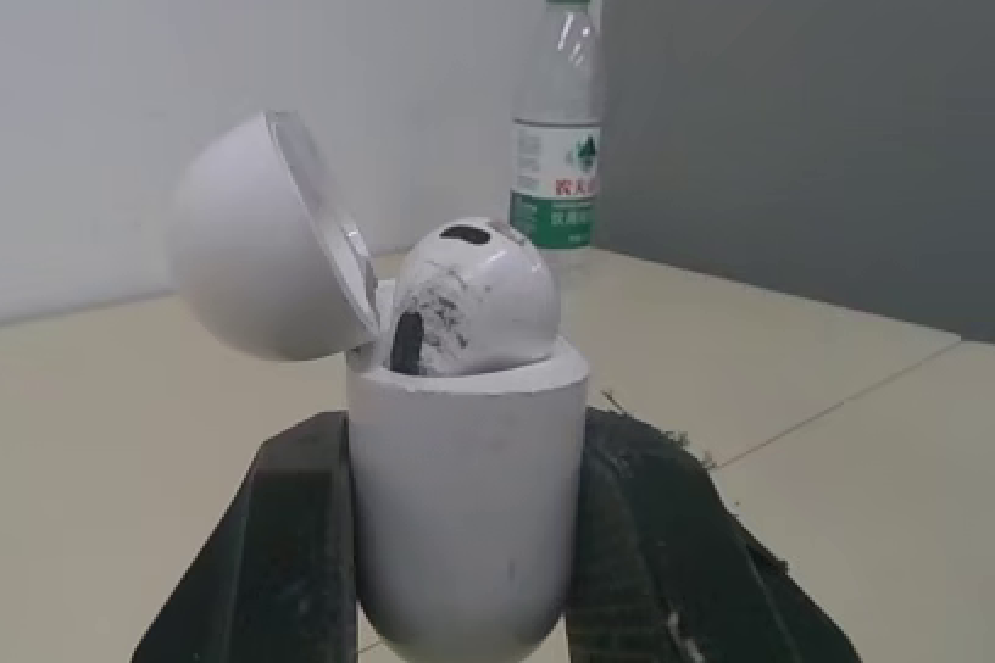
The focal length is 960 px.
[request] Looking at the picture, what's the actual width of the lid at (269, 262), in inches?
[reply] 0.6
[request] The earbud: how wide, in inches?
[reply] 0.5
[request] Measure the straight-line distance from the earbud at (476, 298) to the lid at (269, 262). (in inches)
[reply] 0.7
